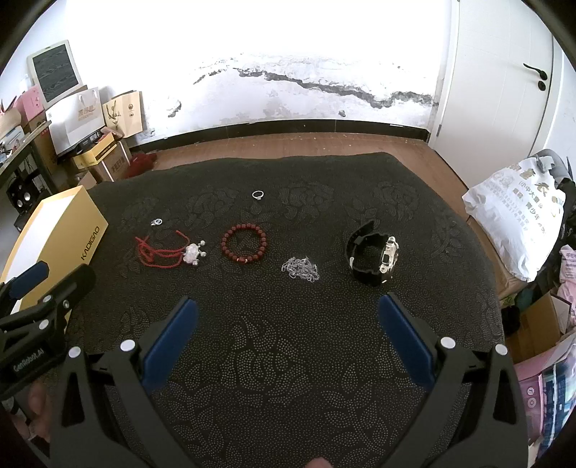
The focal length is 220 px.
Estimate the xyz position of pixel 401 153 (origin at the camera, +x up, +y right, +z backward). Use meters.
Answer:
(0.575, 0.782, -1.326)

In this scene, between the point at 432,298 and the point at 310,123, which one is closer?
the point at 432,298

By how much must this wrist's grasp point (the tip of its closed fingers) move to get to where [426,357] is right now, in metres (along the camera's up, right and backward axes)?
(-0.006, 0.047, 0.072)

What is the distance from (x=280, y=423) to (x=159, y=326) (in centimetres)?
17.5

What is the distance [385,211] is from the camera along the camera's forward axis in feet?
1.10

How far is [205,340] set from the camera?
0.714ft

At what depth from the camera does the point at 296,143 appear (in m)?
1.41

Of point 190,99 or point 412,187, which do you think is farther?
point 190,99

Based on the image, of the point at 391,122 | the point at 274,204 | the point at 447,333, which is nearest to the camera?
the point at 447,333

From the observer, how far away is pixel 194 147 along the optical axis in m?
1.48

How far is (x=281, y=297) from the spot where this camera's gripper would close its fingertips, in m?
0.13

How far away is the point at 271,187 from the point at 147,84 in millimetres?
1586

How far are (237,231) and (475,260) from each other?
0.39 meters

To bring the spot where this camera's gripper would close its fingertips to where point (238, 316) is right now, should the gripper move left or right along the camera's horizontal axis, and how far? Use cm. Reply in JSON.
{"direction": "left", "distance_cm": 5.9}

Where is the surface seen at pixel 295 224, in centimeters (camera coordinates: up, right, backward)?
(1.8, 0.9, -32.3)

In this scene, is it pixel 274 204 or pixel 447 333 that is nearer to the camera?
pixel 447 333

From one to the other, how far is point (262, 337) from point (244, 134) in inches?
61.65

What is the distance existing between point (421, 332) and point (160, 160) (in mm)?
1802

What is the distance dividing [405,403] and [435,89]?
1.93 meters

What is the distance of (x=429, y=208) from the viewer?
1.115 feet

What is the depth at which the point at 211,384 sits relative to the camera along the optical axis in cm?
18.5

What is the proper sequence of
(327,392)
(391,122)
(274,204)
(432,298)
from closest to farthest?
(327,392)
(432,298)
(274,204)
(391,122)

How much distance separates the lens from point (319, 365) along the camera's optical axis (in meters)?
0.20

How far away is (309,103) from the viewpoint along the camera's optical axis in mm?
1340

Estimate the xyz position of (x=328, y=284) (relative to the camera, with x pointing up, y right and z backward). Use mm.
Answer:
(-59, 48, -259)

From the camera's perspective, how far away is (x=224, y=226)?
0.33m

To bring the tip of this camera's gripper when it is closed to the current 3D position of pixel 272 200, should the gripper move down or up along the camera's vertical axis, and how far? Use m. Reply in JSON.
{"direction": "up", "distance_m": 0.095}
